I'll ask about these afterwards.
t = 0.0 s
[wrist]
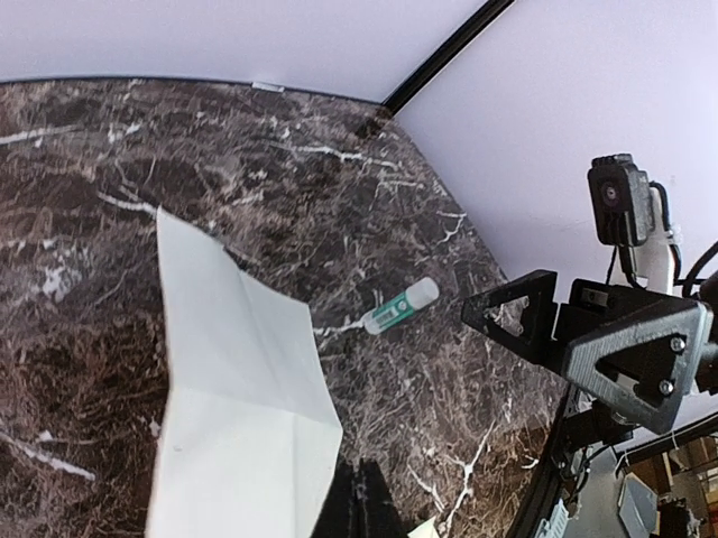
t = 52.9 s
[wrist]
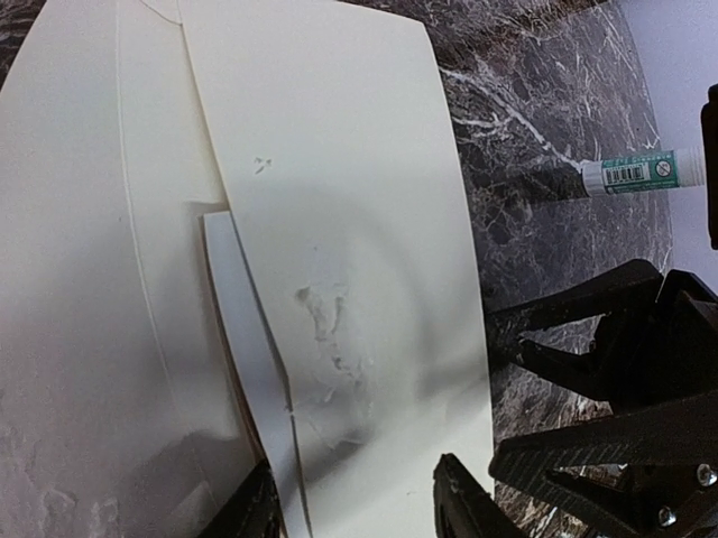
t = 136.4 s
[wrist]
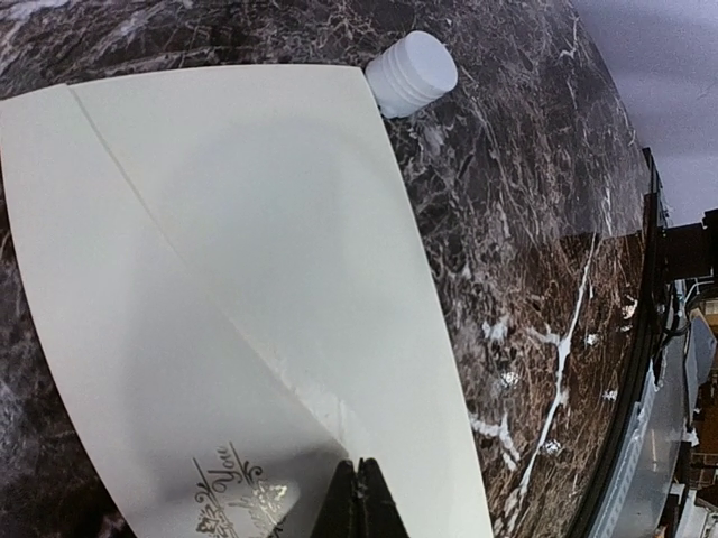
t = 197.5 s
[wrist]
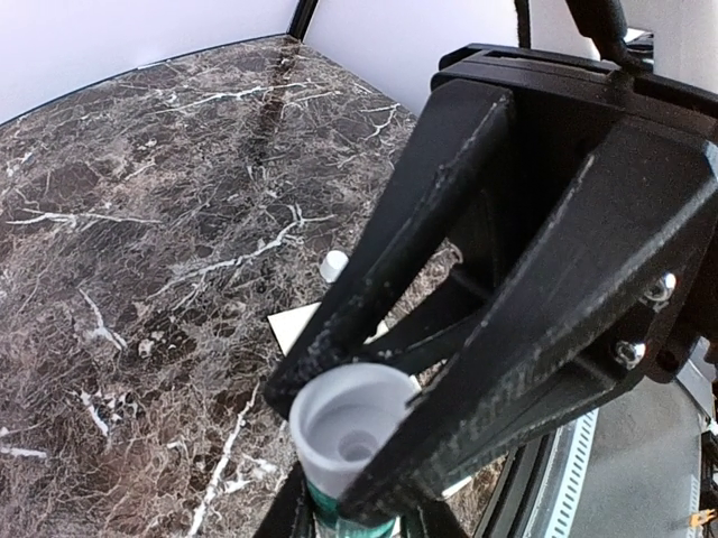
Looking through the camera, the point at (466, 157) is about seven centimetres away.
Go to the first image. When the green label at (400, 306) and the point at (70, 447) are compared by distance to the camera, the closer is the point at (70, 447).
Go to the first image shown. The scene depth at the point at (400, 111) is eighty-six centimetres.
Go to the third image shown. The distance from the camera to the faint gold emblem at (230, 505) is eight centimetres.
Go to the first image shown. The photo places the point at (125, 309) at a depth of twenty-six centimetres.
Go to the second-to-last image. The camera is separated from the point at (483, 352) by fourteen centimetres.
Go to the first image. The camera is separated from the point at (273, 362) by thirty centimetres.
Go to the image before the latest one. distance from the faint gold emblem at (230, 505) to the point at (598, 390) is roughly twenty-four centimetres
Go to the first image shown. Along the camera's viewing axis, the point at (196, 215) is thirty-four centimetres out.
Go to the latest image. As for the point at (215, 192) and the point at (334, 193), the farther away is the point at (334, 193).
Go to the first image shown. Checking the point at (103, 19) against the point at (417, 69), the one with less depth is the point at (103, 19).
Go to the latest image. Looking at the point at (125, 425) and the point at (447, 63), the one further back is the point at (125, 425).
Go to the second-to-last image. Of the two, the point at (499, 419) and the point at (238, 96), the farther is the point at (499, 419).
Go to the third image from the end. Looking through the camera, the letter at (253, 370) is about nine centimetres away.
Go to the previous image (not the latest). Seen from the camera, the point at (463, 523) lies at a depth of twelve centimetres.
